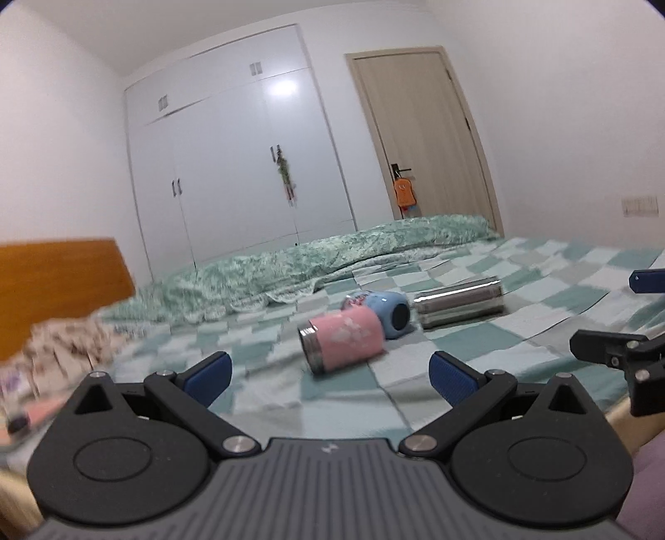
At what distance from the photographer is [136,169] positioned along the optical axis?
2251mm

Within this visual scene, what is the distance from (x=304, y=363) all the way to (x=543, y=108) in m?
2.089

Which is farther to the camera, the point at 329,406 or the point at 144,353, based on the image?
the point at 144,353

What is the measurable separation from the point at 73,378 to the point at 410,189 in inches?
93.27

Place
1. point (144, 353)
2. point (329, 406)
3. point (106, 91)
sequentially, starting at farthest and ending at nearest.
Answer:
point (106, 91), point (144, 353), point (329, 406)

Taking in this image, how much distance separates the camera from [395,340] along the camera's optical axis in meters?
0.498

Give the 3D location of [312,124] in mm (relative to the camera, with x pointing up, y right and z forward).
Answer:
(1208, -138, 2256)

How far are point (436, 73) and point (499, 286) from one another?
259.9cm

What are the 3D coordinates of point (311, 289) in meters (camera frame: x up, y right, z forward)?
(-0.043, -0.064, 1.076)

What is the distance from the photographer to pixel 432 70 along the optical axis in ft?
7.224

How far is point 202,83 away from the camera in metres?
2.164

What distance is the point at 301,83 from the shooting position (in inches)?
86.78

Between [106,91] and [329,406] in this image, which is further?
[106,91]

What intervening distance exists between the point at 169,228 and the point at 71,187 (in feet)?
3.173

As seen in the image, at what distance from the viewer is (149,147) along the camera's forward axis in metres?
2.229

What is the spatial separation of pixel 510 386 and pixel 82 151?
2548 millimetres

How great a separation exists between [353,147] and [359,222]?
1.960ft

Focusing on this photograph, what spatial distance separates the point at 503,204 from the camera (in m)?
2.318

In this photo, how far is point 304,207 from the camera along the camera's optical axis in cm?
233.6

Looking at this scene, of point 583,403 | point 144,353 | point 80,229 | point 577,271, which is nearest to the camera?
point 583,403

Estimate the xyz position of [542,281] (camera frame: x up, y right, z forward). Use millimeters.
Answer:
(-9, 428, 521)

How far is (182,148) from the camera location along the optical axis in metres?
2.244

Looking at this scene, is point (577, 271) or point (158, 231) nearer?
point (577, 271)
